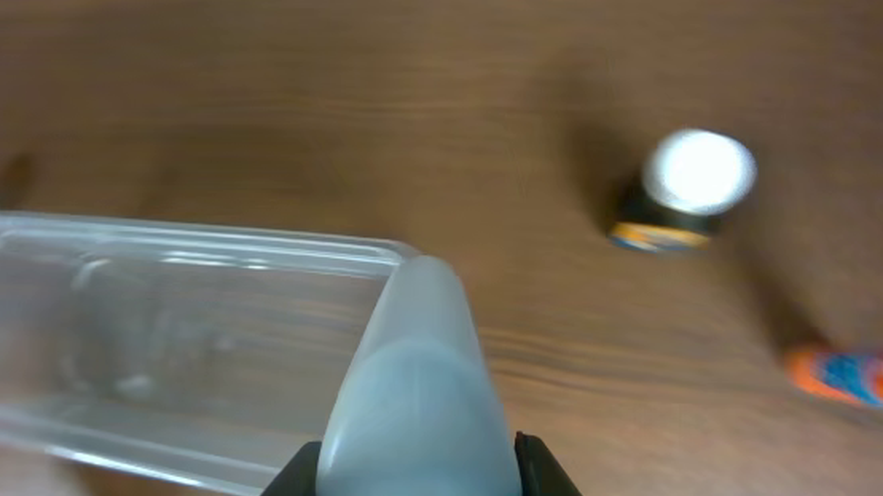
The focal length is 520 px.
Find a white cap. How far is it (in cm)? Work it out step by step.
Pixel: (700, 168)
Opposite edges: (688, 212), (711, 132)
Size in the image = √((711 - 688)² + (212 - 132)²) = 83 px
Physical size ≈ 3.3 cm
Depth = focal length × physical size / size in the image = 520 × 3.3 / 83 = 20.7 cm
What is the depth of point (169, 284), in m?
0.396
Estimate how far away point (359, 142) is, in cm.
36.8
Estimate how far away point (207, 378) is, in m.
0.379
